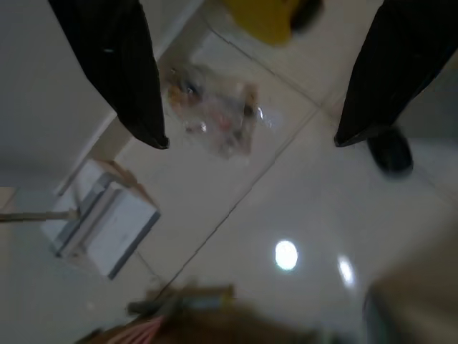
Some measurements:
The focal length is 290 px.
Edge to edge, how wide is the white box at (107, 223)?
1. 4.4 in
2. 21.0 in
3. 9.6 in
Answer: 3
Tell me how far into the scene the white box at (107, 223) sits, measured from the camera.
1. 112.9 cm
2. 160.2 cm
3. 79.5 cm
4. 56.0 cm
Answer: 3
